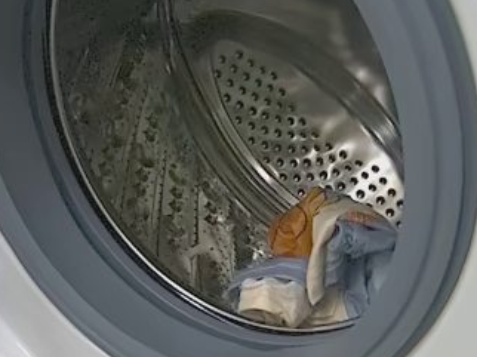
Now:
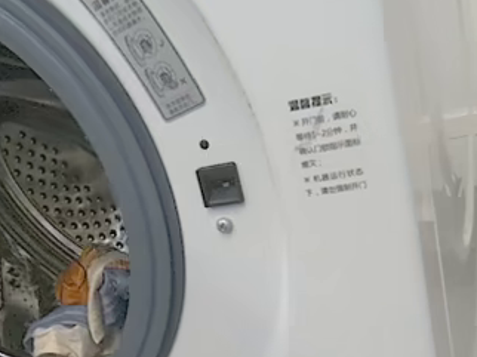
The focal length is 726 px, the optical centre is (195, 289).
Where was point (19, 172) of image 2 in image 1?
[229, 97]
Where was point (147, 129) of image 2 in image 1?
[466, 49]
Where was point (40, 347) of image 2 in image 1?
[248, 300]
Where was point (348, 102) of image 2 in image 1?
out of view
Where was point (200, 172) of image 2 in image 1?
out of view
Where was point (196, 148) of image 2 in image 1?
out of view
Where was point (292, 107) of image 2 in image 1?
out of view
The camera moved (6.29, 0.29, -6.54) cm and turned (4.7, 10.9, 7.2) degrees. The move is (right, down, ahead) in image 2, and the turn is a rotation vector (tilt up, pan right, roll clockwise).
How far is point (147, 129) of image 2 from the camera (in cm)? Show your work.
Same point in image 1: (466, 49)
Lens distortion: small
Corrected for the turn = (466, 49) rotated by (-4.7, -10.9, -7.2) degrees = (287, 102)
Disparity in x = 287 - 147 = 140 px
Pixels from centre = 287 - 195 = 92 px
Depth = (focal length * move right - pixels from centre * move ahead) / disparity = (726 * 6.29 - 92 * (-6.54)) / 140 = (4566.54 - (-601.68)) / 140 = 5168.22 / 140 = 36.9 cm
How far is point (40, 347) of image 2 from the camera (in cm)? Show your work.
Same point in image 1: (248, 300)
Lens distortion: small
Corrected for the turn = (248, 300) rotated by (-4.7, -10.9, -7.2) degrees = (114, 362)
Disparity in x = 114 - 40 = 74 px
Pixels from centre = 114 - 195 = -81 px
Depth = (focal length * move right - pixels from centre * move ahead) / disparity = (726 * 6.29 - (-81) * (-6.54)) / 74 = (4566.54 - 529.74) / 74 = 4036.8 / 74 = 54.6 cm
